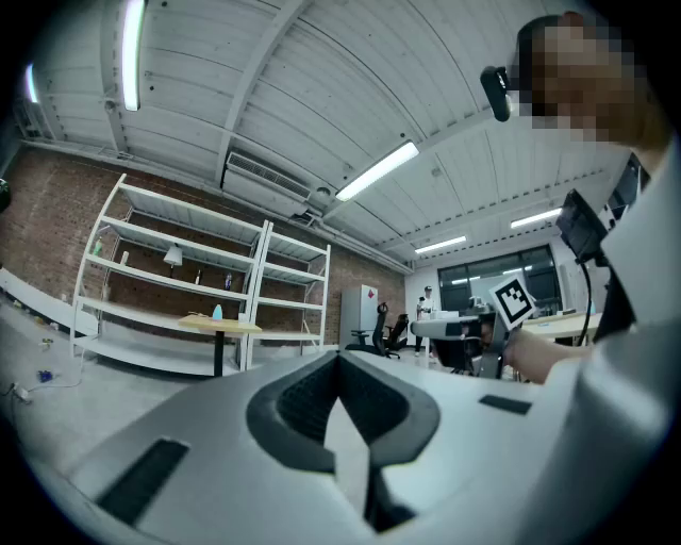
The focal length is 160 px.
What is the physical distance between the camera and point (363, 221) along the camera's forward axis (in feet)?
11.481

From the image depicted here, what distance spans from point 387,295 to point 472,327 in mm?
4805

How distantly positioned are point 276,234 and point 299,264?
1004mm

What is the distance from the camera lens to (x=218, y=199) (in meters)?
2.120

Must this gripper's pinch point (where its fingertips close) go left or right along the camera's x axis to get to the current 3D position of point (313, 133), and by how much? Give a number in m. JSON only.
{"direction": "left", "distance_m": 0.355}

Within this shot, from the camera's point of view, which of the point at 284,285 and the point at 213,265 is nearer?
the point at 213,265

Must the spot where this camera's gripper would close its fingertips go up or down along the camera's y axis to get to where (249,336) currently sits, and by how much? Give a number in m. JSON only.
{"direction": "down", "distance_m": 0.662}

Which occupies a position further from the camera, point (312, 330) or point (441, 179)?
point (312, 330)

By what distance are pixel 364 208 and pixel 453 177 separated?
66.53 inches

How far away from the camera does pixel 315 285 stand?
3.112 metres

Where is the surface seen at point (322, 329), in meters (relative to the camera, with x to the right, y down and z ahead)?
(-0.264, 0.823, 2.210)

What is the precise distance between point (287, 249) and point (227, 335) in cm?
154.5

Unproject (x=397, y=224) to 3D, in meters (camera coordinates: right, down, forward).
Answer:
(1.281, -1.098, 3.477)

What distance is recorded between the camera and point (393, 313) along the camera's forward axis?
484.4cm

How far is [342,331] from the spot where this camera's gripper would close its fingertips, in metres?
3.218

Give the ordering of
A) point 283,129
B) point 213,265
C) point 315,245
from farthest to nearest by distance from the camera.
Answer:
1. point 315,245
2. point 213,265
3. point 283,129

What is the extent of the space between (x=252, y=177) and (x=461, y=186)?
11.051ft

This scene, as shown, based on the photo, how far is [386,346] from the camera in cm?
334.7

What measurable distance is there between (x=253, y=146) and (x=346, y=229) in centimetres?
261.0

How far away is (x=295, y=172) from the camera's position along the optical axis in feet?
7.282

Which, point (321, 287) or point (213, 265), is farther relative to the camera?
point (321, 287)

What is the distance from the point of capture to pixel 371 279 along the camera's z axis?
4.414 meters

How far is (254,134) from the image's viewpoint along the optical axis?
1.537m

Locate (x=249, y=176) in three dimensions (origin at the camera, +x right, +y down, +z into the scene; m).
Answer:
(-1.330, -1.391, 1.937)

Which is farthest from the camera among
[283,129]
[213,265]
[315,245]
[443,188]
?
[315,245]

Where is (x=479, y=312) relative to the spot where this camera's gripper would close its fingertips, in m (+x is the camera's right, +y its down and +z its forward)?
(0.207, 0.010, 0.091)

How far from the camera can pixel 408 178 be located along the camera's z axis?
2232 millimetres
